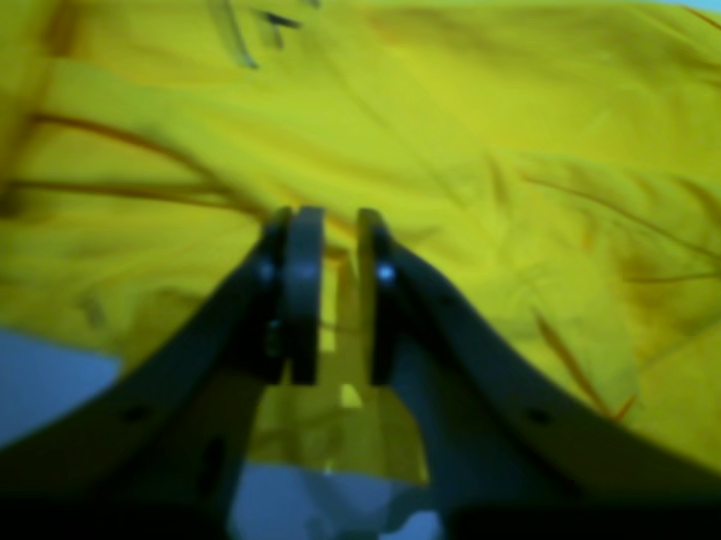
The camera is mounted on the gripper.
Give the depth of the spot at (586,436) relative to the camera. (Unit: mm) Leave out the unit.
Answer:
55
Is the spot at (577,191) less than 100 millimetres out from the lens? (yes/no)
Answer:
no
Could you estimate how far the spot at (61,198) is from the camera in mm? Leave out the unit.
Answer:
157
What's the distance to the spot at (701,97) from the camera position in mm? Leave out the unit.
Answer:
175
